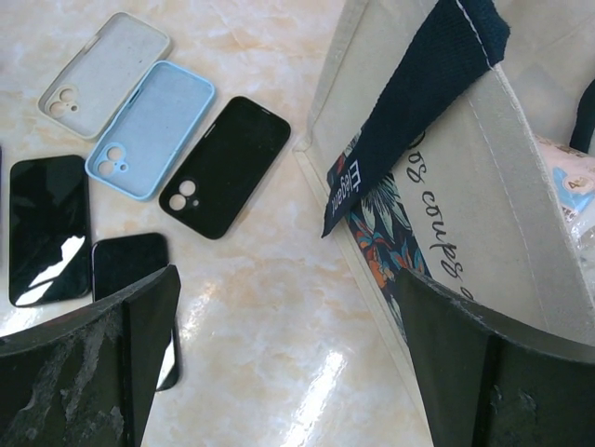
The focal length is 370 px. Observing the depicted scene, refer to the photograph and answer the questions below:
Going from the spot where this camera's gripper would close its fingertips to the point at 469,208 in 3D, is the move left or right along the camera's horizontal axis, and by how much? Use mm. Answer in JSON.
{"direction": "right", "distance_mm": 84}

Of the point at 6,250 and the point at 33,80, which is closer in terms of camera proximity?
the point at 6,250

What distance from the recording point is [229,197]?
37.5cm

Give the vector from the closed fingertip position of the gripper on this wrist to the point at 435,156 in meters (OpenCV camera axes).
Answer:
(0.073, -0.055, 0.034)

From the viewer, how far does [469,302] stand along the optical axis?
10.4 cm

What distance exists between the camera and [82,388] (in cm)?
8.2

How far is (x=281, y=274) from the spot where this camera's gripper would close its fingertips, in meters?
0.22

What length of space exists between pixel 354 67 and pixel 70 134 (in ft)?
1.02

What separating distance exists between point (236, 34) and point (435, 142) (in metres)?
0.34

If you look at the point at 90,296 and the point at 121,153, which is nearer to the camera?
the point at 90,296

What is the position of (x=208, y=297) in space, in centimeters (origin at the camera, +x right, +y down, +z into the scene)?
(-8.6, 6.9, 35.4)

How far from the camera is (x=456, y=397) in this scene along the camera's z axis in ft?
0.31

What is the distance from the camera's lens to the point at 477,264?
17.4cm

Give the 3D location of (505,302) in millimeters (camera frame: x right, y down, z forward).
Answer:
(92, 34, 160)

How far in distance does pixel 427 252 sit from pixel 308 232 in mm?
178

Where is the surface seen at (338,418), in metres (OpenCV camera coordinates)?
(0.039, 0.180, 0.339)

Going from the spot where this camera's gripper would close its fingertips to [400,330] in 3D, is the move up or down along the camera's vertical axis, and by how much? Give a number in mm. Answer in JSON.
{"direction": "down", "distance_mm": 68}

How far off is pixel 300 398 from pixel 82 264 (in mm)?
242

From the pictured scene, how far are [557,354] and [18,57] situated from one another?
0.53 metres

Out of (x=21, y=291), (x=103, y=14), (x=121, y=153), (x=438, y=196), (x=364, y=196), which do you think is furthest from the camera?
(x=103, y=14)

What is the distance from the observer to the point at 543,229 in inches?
5.09

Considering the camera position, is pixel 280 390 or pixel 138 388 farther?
pixel 280 390

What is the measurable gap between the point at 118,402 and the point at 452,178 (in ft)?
0.53

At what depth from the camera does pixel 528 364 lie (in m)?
0.07

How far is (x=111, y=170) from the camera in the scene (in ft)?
1.22

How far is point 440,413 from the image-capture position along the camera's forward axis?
106 mm

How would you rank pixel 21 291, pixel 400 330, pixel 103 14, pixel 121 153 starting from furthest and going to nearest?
pixel 103 14, pixel 121 153, pixel 21 291, pixel 400 330
